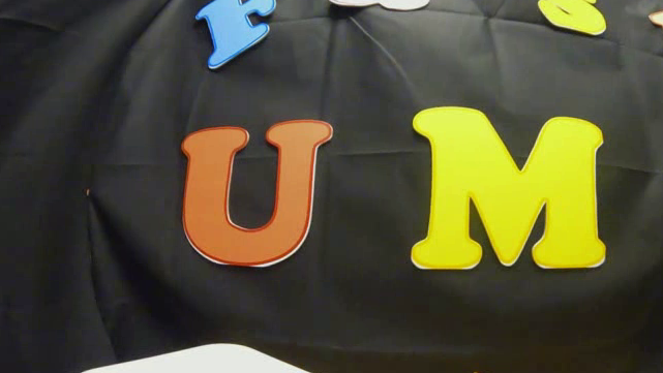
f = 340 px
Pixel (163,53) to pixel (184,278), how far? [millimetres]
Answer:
654
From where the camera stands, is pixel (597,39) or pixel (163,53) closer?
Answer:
pixel (597,39)
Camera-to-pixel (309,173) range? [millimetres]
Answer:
582
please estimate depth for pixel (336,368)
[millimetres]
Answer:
502
